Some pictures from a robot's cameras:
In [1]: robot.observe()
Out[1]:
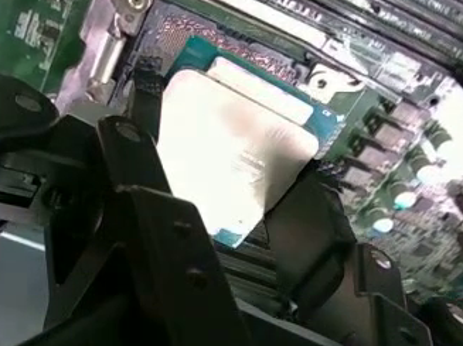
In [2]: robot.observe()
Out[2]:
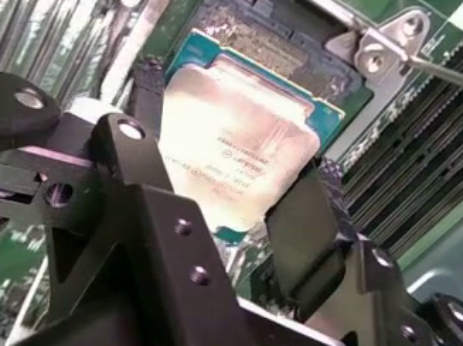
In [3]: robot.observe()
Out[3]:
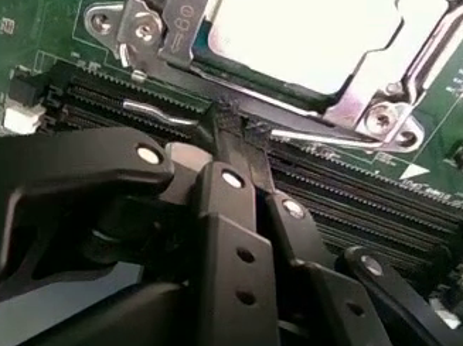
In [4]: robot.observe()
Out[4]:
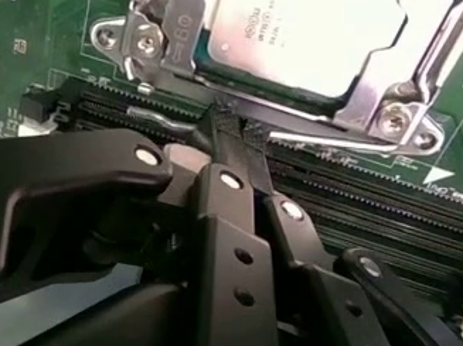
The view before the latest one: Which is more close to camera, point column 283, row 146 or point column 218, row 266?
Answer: point column 218, row 266
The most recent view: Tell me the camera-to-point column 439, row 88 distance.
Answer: 14.9 centimeters
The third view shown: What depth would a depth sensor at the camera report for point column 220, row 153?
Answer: 13.3 centimeters
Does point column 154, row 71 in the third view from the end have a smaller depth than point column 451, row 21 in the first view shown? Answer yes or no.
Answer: yes
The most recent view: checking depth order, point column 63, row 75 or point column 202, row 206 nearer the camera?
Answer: point column 202, row 206
